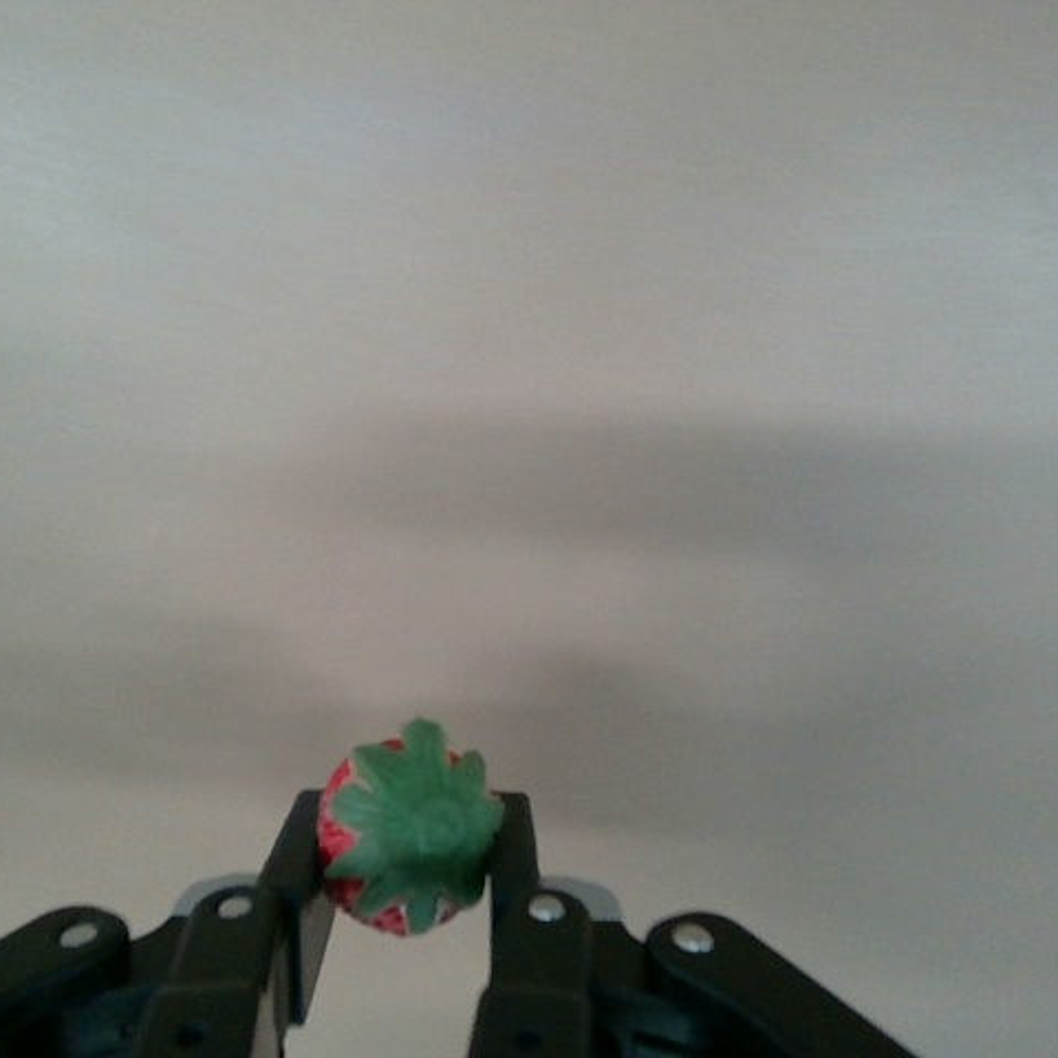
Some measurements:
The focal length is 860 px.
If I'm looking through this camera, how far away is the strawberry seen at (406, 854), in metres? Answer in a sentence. The camera is separated from the strawberry seen at (406, 854) by 0.133 metres.
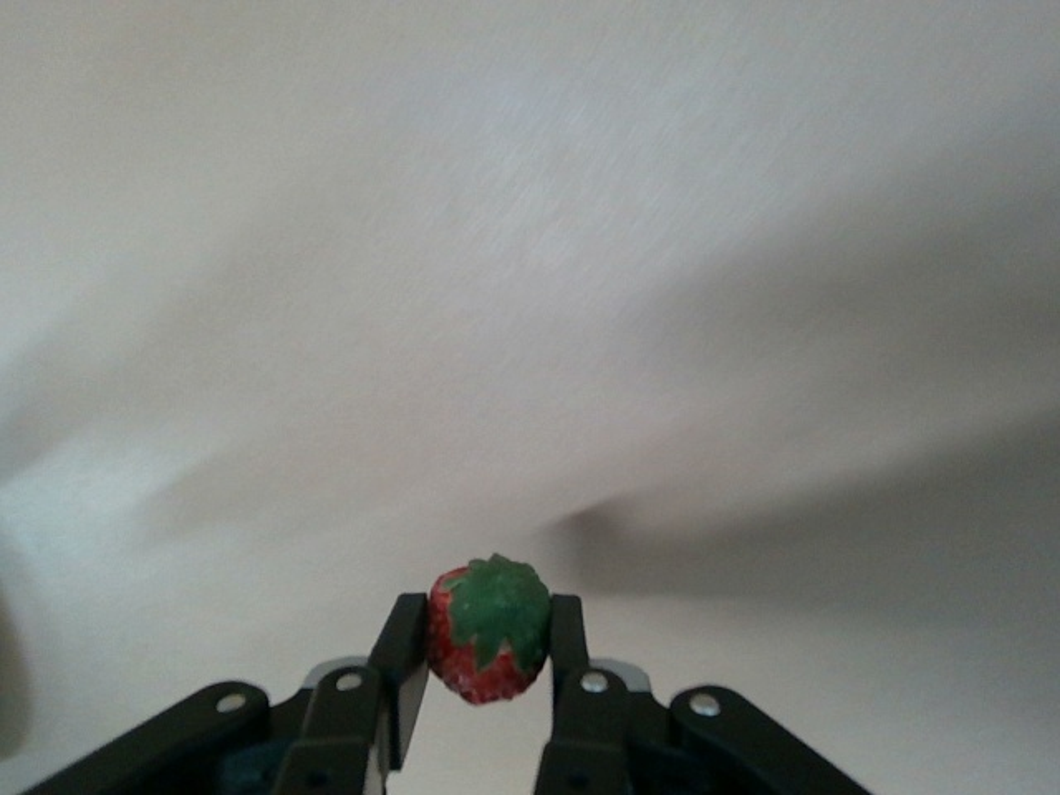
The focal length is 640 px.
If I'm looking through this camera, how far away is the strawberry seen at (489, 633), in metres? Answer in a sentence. The camera is separated from the strawberry seen at (489, 633) by 0.140 metres.
